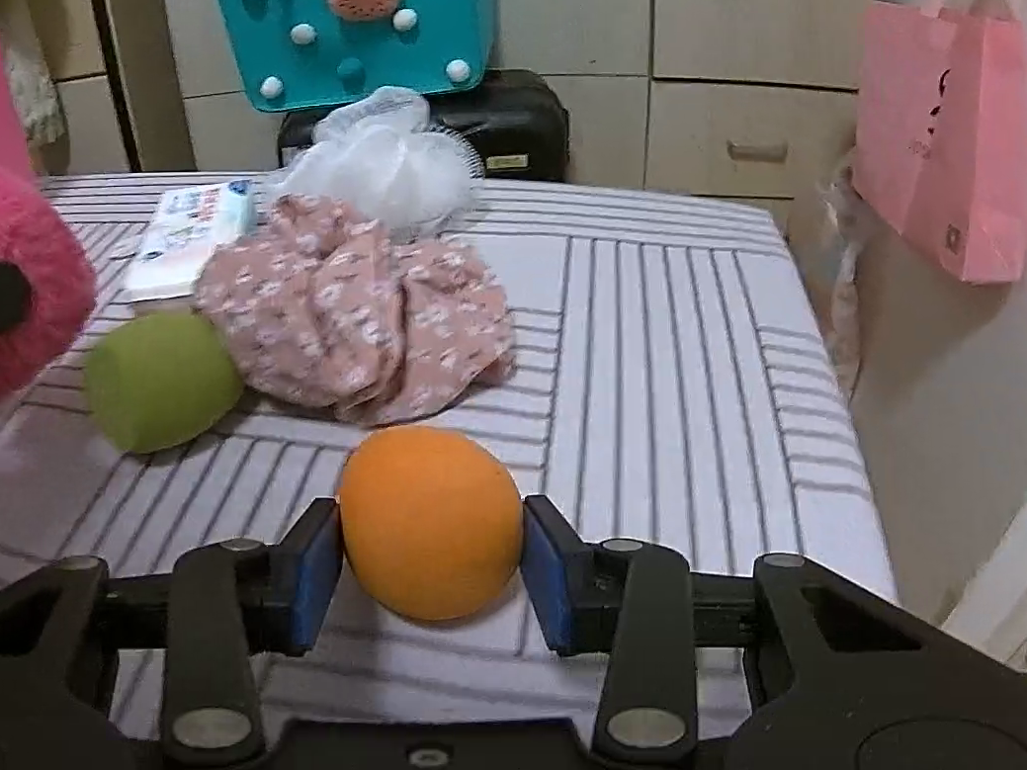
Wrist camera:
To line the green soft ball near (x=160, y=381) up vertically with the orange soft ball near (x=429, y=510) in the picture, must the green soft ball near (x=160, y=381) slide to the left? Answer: no
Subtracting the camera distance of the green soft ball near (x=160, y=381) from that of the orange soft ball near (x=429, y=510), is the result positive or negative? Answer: negative
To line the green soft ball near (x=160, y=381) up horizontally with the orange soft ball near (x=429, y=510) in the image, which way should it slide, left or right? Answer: right
